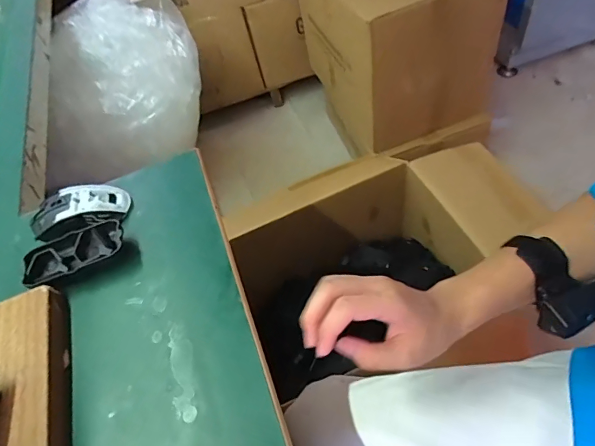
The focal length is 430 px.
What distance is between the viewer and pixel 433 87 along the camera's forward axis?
1.27 m

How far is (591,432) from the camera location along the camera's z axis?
41.8 cm

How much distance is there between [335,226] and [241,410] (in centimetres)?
67.0

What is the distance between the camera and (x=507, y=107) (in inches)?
66.51

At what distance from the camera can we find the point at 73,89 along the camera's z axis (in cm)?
100.6

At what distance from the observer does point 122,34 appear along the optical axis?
1.05 metres

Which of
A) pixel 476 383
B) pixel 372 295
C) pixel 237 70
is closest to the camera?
pixel 372 295

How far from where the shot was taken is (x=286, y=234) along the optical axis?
95.3 centimetres

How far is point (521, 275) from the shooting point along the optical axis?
0.41m

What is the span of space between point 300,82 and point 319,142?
24.8 cm

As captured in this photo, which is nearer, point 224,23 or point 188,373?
point 188,373

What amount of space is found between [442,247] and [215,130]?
1017 mm

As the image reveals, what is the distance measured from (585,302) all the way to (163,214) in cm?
45.2

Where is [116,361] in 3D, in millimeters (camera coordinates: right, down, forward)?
(-173, 132, 407)

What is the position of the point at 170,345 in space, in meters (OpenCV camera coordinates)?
(-0.122, 0.117, 0.410)

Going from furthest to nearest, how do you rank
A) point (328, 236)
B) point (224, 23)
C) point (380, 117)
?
point (224, 23)
point (380, 117)
point (328, 236)

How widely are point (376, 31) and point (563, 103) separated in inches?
42.61

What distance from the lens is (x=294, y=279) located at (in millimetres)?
1012

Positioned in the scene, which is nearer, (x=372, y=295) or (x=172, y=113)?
(x=372, y=295)

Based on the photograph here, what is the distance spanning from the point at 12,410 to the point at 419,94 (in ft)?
3.96

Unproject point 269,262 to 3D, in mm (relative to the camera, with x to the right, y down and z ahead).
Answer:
(-62, 90, 964)

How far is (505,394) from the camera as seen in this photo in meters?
0.44

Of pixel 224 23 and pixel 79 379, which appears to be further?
pixel 224 23
